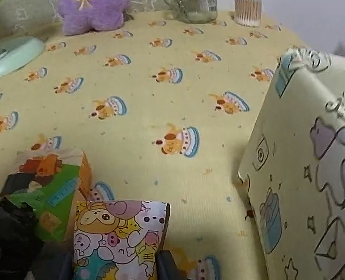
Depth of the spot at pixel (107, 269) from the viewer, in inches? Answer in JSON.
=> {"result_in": 3.9}
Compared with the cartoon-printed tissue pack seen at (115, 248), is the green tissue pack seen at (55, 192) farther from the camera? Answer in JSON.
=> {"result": true}
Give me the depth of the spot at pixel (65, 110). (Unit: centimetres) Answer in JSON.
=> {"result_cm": 24.9}
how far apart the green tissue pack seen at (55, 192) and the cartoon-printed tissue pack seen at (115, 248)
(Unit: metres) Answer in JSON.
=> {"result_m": 0.055}
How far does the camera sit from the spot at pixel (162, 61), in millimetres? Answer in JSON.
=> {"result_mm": 326}
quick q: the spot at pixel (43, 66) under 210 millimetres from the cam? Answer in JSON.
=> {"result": false}
